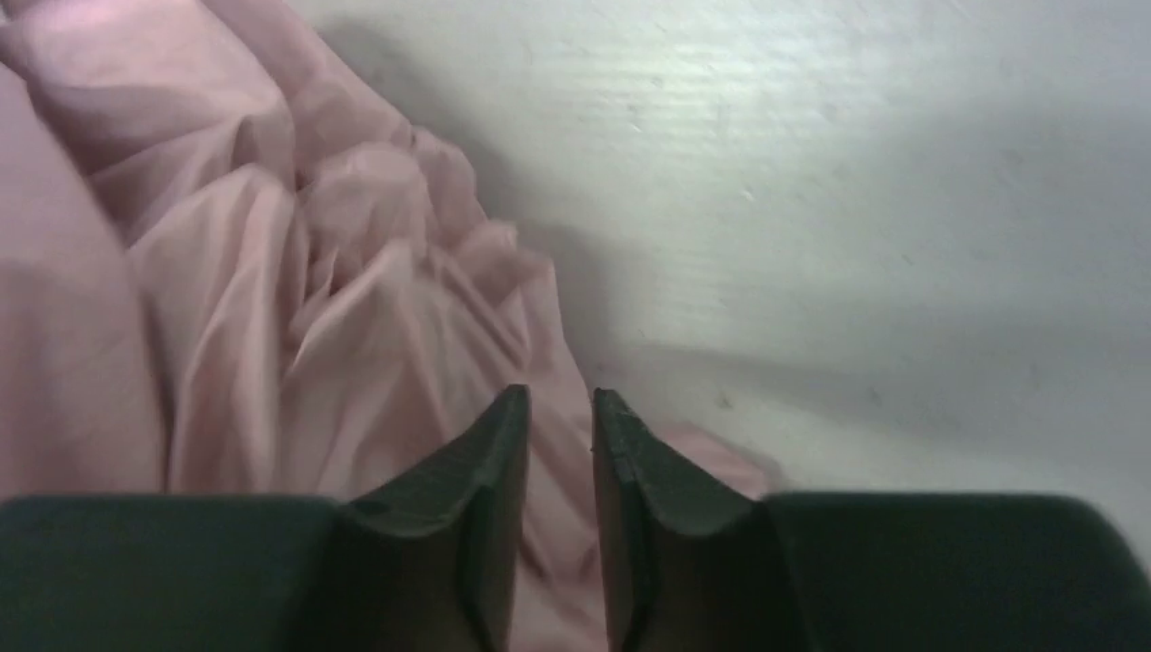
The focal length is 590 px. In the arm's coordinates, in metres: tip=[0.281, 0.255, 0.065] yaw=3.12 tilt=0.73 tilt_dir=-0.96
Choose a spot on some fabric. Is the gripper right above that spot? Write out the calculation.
Fabric: pixel (261, 285)
Going straight down, the gripper lands at: (643, 333)
Error right in the image ≈ -0.079 m
Error up in the image ≈ 0.024 m
Image right, in the arm's axes = (cos(yaw), sin(yaw)) = (cos(3.12), sin(3.12)) = (-1.000, 0.022)
Image up, in the arm's axes = (-sin(yaw), cos(yaw)) = (-0.022, -1.000)
Move = error right * image right + error up * image up = -0.079 * (-1.000, 0.022) + 0.024 * (-0.022, -1.000) = (0.078, -0.026) m
New position = tip + move = (0.281, 0.255) + (0.078, -0.026) = (0.359, 0.229) m
Length of the move = sqrt(0.078^2 + (-0.026)^2) = 0.082 m
Lined up (within 0.02 m)? 0.082 >= 0.02, so no
